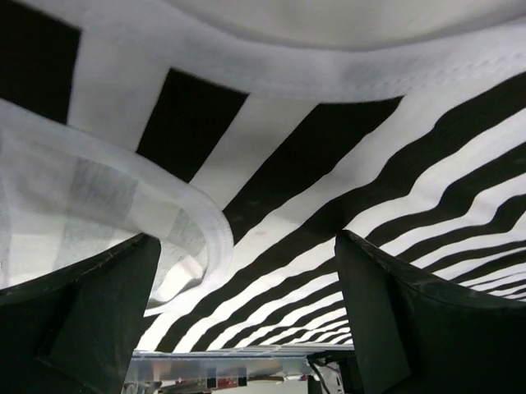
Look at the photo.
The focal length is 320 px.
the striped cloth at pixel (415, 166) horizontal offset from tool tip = right: 63mm
